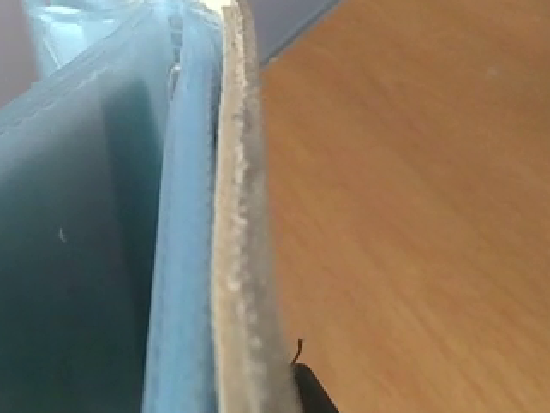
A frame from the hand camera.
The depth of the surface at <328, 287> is 52 centimetres.
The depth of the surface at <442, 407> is 44 centimetres.
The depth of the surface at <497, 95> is 54 centimetres.
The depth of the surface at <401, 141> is 56 centimetres.
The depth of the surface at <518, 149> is 50 centimetres.
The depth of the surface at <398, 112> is 58 centimetres.
